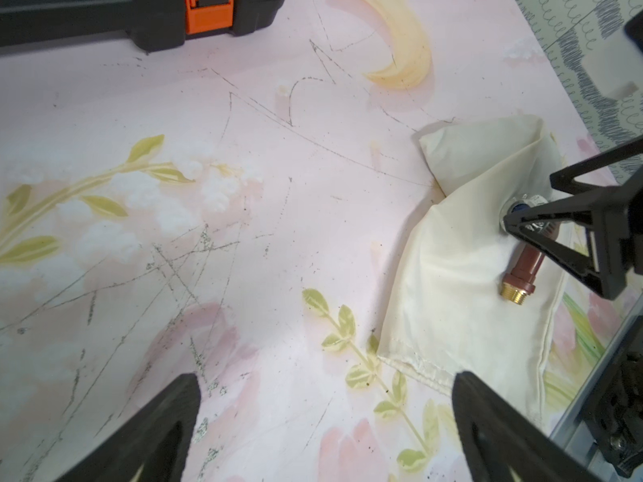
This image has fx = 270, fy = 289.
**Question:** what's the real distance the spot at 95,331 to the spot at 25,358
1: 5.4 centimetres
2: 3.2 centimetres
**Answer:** 2

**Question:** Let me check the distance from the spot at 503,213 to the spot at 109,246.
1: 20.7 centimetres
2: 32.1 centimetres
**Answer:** 2

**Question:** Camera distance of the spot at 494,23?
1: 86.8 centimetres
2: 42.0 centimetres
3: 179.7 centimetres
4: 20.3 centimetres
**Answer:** 2

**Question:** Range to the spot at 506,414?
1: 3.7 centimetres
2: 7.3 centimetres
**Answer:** 2

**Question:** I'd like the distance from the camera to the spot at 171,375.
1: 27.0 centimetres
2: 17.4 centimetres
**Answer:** 2

